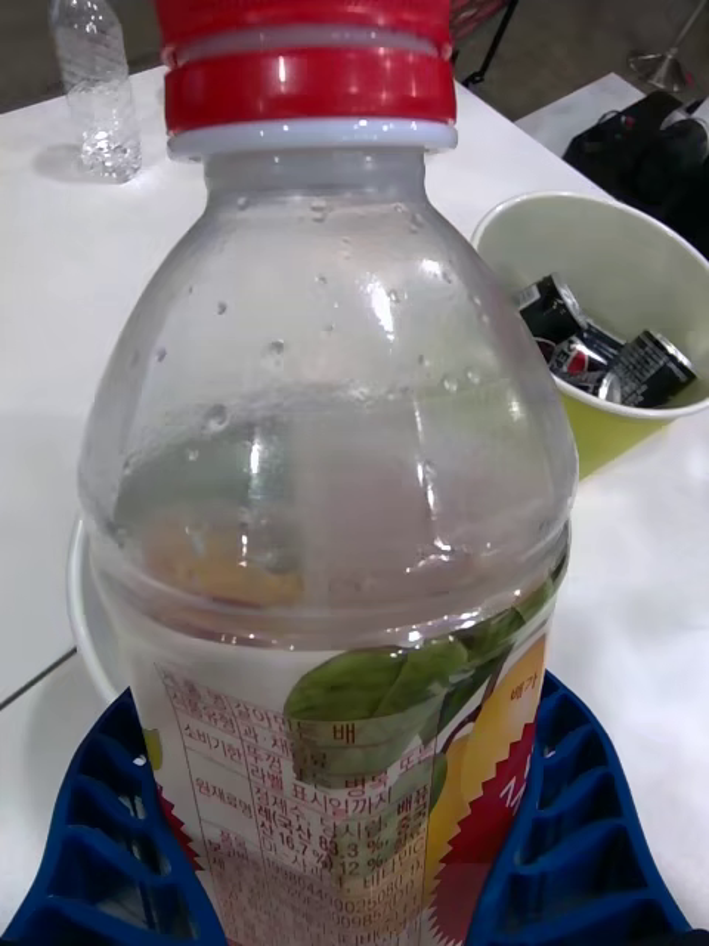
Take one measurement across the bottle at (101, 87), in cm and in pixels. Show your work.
Physical span ~ 6.8 cm
Edges: (67, 95), (129, 82)
Apparent span = sqrt((129 - 67)**2 + (95 - 82)**2) = 63 px
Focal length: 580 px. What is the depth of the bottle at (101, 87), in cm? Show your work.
Depth = focal length * physical span / apparent span = 580 * 6.8 / 63 = 62.6 cm
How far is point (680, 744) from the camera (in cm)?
49.6
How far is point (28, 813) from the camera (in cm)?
39.3
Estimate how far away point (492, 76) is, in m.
2.345
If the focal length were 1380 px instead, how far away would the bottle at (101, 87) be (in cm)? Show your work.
Depth = focal length * physical span / apparent span = 1380 * 6.8 / 63 = 149.0 cm
